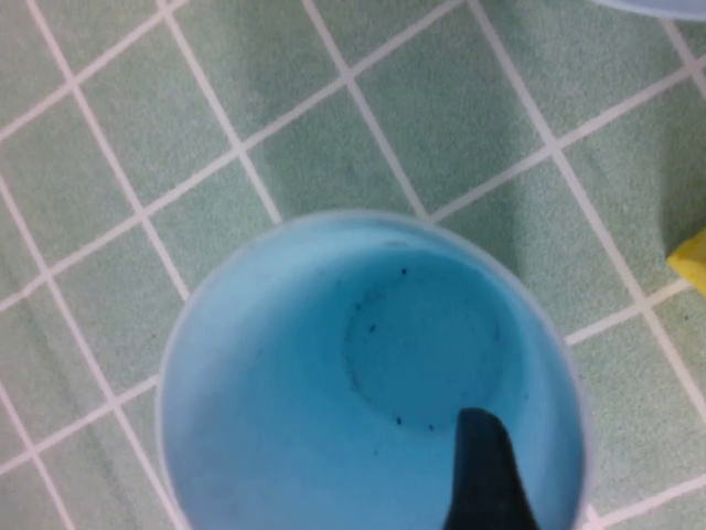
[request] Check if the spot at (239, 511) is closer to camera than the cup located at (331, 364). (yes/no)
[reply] Yes.
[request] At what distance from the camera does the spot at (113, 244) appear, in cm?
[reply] About 22.7 cm.
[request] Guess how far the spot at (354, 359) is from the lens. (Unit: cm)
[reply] About 20.4 cm.
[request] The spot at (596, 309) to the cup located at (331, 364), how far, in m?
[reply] About 0.077 m.
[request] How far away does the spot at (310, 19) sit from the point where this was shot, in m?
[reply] About 0.204 m.
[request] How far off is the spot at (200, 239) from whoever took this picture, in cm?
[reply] About 21.9 cm.
